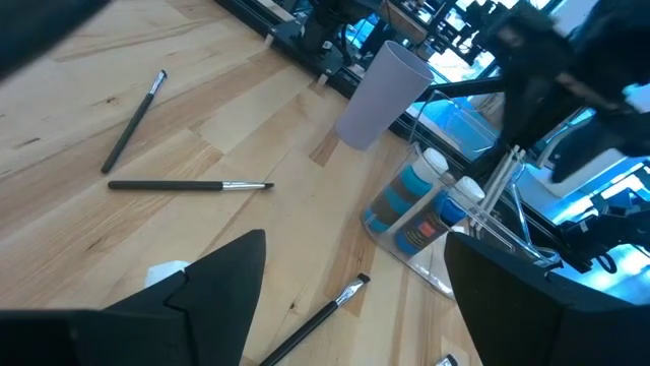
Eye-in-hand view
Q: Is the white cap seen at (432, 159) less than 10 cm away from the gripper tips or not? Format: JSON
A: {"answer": false}
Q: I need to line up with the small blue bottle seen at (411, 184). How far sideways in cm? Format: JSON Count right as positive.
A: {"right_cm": 6.9}
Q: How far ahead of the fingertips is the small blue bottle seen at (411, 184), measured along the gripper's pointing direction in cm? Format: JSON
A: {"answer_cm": 19.7}
